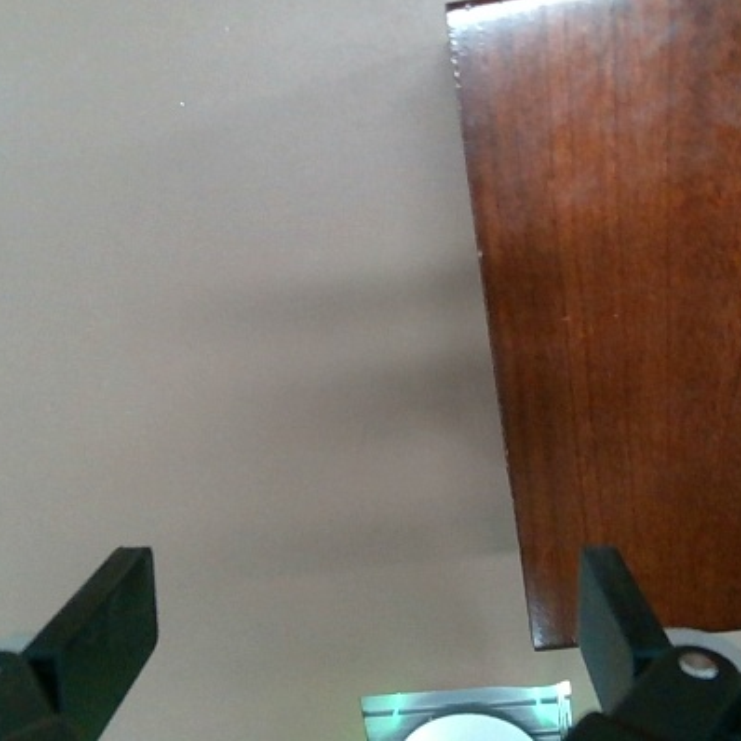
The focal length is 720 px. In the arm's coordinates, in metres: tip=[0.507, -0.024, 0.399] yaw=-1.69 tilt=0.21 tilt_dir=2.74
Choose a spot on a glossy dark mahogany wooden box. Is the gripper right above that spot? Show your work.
Glossy dark mahogany wooden box: at (736, 159)
Where the gripper would land: (430, 230)
Error right in the image: about 0.148 m
Error up in the image: about 0.071 m
Image right, in the arm's axes = (cos(yaw), sin(yaw)) = (cos(-1.69), sin(-1.69)) = (-0.119, -0.993)
Image up, in the arm's axes = (-sin(yaw), cos(yaw)) = (0.993, -0.119)
Move = error right * image right + error up * image up = 0.148 * (-0.119, -0.993) + 0.071 * (0.993, -0.119) = (0.053, -0.155) m
New position = tip + move = (0.507, -0.024) + (0.053, -0.155) = (0.560, -0.179) m
Length of the move = sqrt(0.053^2 + (-0.155)^2) = 0.164 m
Lined up (within 0.02 m)? 0.164 >= 0.02, so no
